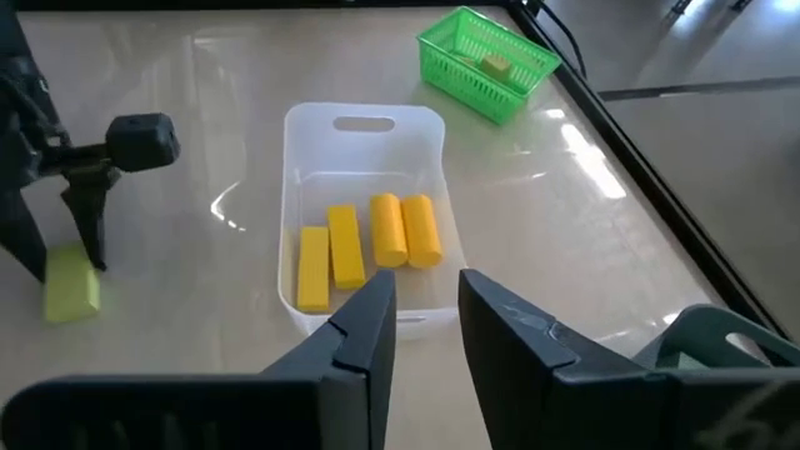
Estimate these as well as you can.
Q1. If a tape measure were stretched from the light green block at (70, 285) to the yellow cylinder block at (423, 243), which way would it unroll in the image, right or left?
A1. Right

Q2. Which way would a fan aimed from the light green block at (70, 285) at the yellow cylinder block at (423, 243) push the air, left or right as seen by the camera?
A2. Right

